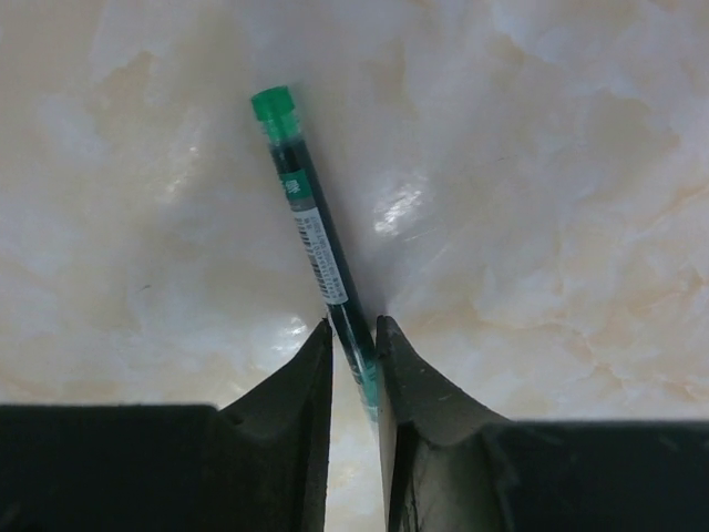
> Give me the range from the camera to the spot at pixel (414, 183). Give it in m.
0.131 meters
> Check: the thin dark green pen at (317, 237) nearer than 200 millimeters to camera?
yes
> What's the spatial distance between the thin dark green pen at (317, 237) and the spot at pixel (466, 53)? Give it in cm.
5.9 centimeters
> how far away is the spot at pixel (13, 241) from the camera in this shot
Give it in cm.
12.6 centimeters
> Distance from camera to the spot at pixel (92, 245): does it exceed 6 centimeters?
yes
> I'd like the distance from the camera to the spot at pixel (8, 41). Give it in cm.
10.3 centimeters
